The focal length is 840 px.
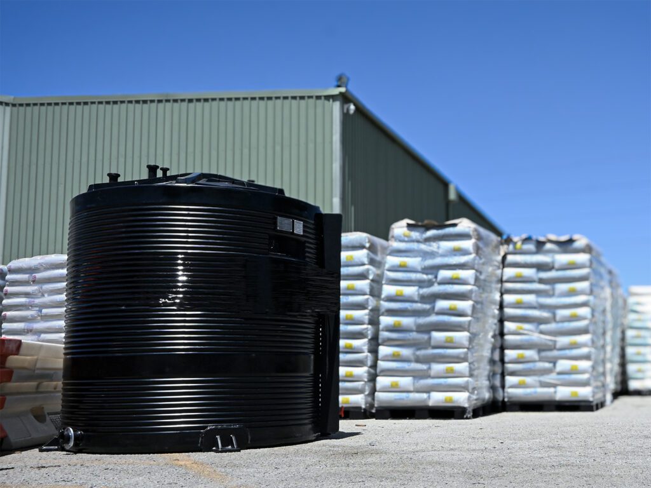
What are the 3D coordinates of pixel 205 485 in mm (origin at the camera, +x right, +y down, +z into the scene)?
(-751, 1504, 5246)

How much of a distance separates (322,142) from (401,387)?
6036 millimetres

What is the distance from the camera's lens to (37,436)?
787cm

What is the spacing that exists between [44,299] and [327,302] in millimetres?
5085

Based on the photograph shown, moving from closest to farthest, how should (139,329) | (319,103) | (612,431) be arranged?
1. (139,329)
2. (612,431)
3. (319,103)

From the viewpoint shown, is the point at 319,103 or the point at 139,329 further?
the point at 319,103

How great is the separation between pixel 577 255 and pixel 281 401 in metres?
6.43

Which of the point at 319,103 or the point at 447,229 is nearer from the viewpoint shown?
the point at 447,229

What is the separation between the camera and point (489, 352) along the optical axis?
1153 centimetres

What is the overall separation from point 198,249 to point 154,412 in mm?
1360

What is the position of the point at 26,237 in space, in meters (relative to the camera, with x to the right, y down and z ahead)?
(-5.93, -0.12, 16.67)

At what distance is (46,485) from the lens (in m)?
5.39

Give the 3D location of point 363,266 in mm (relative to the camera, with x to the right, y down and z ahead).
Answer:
(521, 306, 11398)

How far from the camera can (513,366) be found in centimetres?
1205

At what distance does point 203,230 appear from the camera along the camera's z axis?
698 cm

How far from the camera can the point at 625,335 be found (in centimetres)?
1934

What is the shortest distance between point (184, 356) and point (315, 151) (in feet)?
30.1

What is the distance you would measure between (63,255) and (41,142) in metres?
6.40

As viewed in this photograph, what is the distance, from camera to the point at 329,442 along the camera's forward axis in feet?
25.1

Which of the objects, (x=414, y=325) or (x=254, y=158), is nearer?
(x=414, y=325)

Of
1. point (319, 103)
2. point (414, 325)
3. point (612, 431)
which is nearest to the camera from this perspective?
point (612, 431)

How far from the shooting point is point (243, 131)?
15930mm

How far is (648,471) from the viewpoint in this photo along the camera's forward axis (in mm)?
5836
